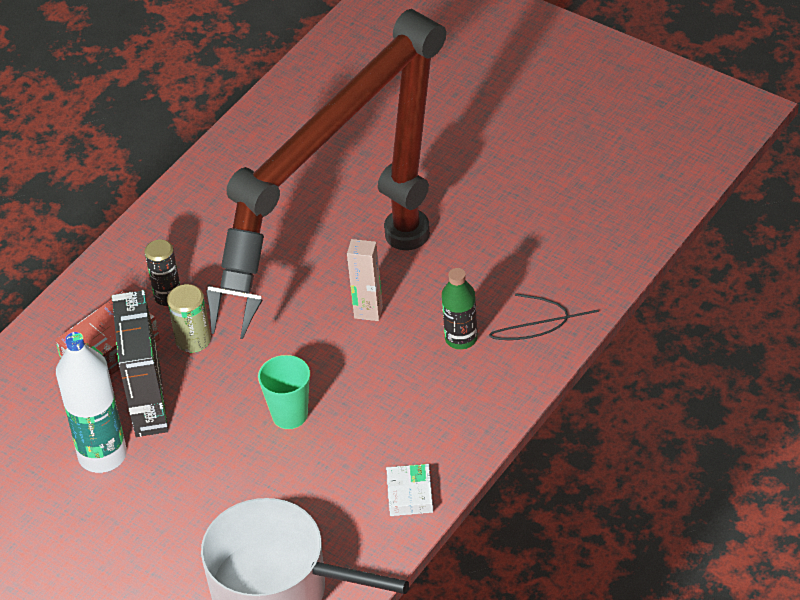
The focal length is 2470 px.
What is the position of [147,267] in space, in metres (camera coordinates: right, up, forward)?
(-0.480, 0.062, 4.693)

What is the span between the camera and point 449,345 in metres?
4.51

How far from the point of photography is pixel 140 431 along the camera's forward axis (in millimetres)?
4406

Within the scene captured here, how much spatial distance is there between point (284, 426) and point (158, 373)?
0.24 m

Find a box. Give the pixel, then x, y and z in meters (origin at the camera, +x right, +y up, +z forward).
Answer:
[409, 490], at (0.016, -0.329, 4.266)

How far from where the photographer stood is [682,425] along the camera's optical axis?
17.839 feet

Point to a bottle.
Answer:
(90, 406)

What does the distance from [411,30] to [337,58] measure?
0.70 m

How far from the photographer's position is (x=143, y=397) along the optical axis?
4340 millimetres

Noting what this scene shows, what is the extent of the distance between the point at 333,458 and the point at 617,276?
66.2 centimetres

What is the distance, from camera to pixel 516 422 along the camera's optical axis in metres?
4.38

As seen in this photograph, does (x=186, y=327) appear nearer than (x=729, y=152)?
Yes

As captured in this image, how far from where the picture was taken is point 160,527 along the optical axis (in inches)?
168.49

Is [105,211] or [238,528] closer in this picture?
[238,528]

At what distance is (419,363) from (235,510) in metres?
0.51

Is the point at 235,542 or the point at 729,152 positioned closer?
the point at 235,542

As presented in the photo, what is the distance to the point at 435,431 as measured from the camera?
14.381ft

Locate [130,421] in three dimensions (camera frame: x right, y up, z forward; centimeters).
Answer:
(-48.5, -21.9, 444.3)

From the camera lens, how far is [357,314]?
4563 millimetres
